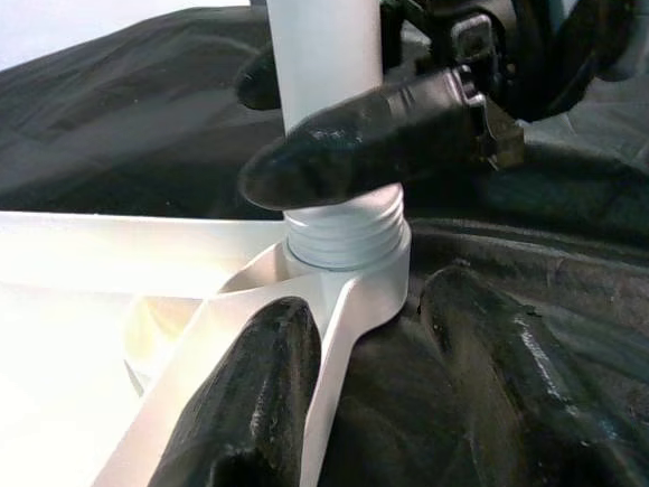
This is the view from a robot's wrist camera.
Is the point at (557, 258) in front of the point at (222, 440), as seen from the camera?
A. Yes
B. No
B. No
Is the point at (398, 236) in front of the point at (463, 349), as seen from the camera?
A. No
B. Yes
A. No
Is the point at (604, 377) in front of the point at (462, 279), as seen from the camera?
A. Yes
B. No
B. No
